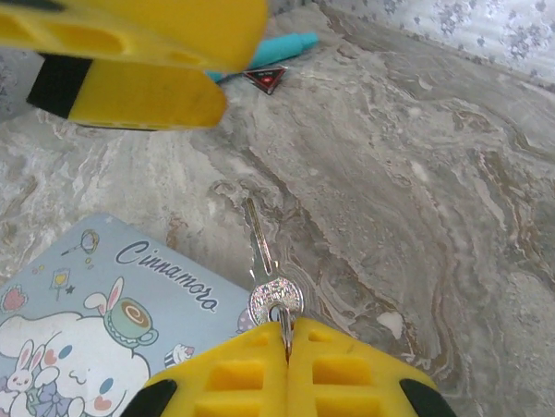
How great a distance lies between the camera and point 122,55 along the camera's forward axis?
64 millimetres

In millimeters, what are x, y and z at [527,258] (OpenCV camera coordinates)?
(219, 44, 310)

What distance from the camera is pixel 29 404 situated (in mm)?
188

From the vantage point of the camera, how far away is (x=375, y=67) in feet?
1.76

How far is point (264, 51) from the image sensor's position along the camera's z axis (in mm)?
528

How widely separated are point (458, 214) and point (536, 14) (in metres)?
0.34

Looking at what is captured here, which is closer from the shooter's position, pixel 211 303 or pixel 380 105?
pixel 211 303

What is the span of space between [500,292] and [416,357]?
0.09m

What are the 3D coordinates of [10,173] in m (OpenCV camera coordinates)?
(-0.311, -0.041, 0.421)

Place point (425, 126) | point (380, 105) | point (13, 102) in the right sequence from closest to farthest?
point (425, 126) < point (380, 105) < point (13, 102)

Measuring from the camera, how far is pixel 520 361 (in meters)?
0.26

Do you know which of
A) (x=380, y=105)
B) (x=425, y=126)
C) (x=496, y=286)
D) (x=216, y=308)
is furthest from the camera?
(x=380, y=105)

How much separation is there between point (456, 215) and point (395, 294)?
110mm

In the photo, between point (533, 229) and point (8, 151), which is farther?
point (8, 151)

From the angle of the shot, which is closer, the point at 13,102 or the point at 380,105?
the point at 380,105

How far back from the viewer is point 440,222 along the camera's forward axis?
34.1 centimetres

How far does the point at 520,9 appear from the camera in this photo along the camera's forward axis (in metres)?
0.48

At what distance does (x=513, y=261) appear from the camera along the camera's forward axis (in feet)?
1.01

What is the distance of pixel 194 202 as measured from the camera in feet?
1.23

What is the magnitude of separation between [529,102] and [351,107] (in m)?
0.23

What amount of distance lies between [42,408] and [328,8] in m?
0.73

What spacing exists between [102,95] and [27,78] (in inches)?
19.59

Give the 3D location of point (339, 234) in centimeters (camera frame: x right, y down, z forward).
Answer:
(5.8, 2.4, 33.9)
